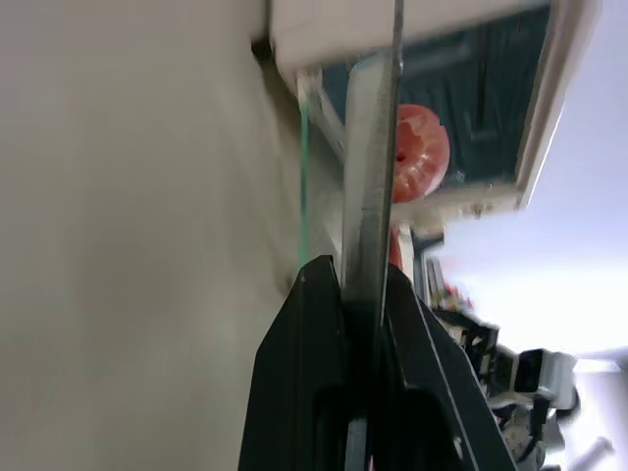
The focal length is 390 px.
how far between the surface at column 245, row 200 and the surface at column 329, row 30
The vector from the surface at column 245, row 200 to the surface at column 329, row 30 has a length of 113 millimeters.

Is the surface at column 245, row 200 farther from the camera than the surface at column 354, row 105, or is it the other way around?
Seen from the camera, of the surface at column 245, row 200 and the surface at column 354, row 105 the further one is the surface at column 245, row 200.

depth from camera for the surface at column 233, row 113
The depth of the surface at column 233, row 113 is 208 millimeters.

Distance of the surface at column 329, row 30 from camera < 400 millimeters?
yes

